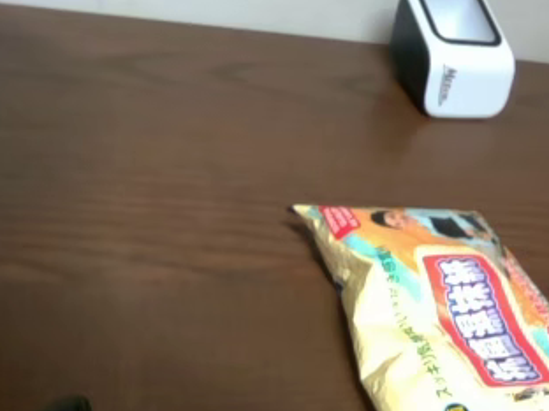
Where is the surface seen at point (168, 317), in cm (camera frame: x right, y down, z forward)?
(-5.2, 5.7, 29.7)

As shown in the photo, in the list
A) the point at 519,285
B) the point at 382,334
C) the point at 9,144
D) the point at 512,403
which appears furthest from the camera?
the point at 9,144

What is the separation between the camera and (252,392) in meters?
0.268

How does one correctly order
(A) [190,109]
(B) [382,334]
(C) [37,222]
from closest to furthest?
(B) [382,334]
(C) [37,222]
(A) [190,109]

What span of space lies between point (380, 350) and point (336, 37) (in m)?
0.424

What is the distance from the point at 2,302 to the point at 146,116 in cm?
18.8

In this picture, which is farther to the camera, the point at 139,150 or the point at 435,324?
the point at 139,150

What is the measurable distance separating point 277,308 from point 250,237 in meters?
0.057

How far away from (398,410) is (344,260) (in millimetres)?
88

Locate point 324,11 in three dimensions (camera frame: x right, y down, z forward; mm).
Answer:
(53, -197, 587)

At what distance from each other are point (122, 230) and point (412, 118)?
0.272m

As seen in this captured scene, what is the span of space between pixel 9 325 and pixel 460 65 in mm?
375

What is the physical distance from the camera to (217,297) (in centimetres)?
31.1

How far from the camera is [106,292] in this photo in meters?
0.306

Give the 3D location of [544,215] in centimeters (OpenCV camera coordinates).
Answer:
(20.4, 0.7, 40.7)

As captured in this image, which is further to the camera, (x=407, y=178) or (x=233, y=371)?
(x=407, y=178)

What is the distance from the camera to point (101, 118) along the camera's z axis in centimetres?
42.9

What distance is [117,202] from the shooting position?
360mm

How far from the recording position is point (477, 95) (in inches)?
19.12

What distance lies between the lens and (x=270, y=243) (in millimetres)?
348

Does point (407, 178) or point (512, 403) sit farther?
point (407, 178)

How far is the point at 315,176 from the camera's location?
1.339ft

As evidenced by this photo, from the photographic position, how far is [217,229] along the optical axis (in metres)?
0.353
